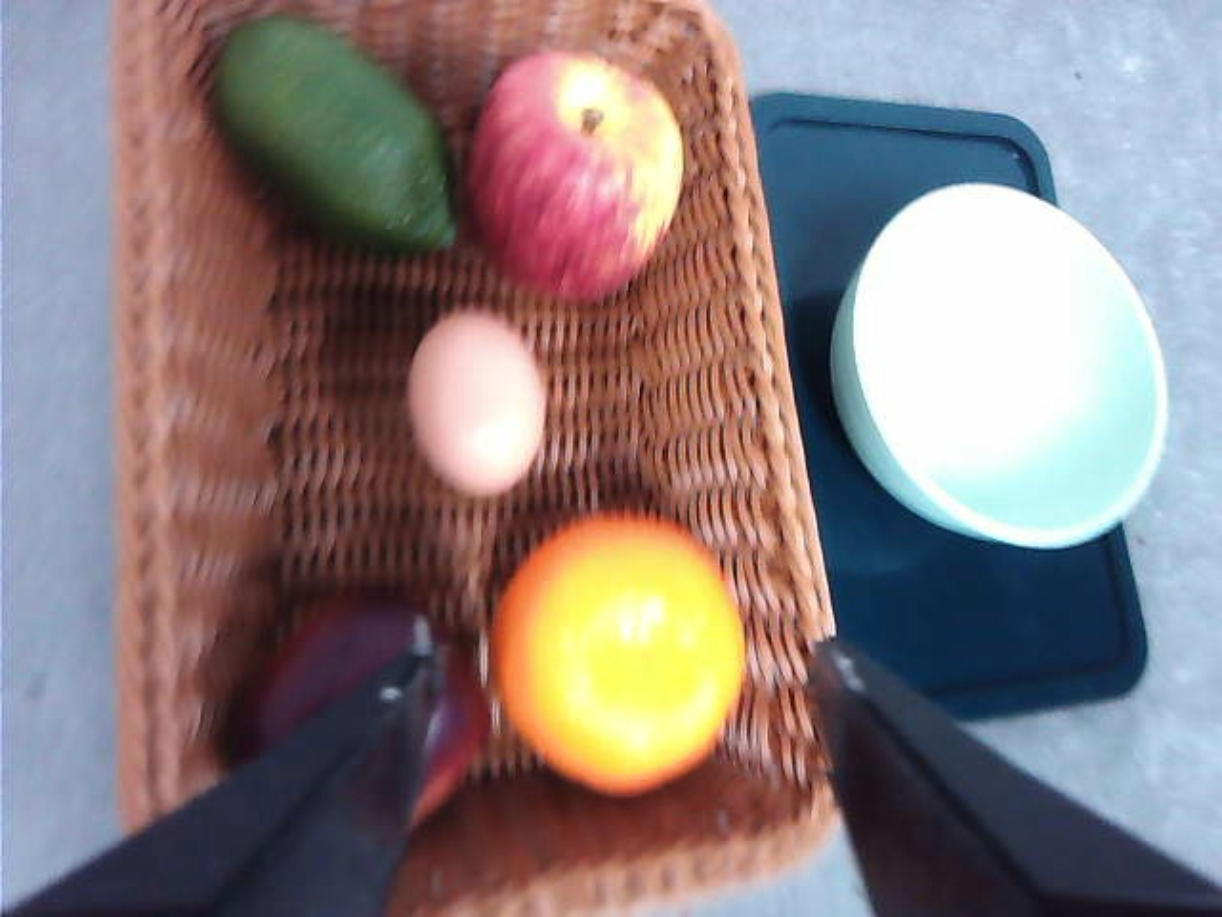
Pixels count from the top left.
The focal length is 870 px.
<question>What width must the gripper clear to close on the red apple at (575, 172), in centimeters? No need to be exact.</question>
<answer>~7 centimeters.</answer>
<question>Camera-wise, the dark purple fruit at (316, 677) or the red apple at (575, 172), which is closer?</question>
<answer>The dark purple fruit.</answer>
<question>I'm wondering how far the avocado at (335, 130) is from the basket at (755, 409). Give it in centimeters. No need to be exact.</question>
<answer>~16 centimeters.</answer>
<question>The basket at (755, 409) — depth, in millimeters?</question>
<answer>~291 millimeters.</answer>
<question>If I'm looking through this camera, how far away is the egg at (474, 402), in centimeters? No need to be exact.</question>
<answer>~27 centimeters.</answer>
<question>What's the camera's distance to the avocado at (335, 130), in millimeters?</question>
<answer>~259 millimeters.</answer>
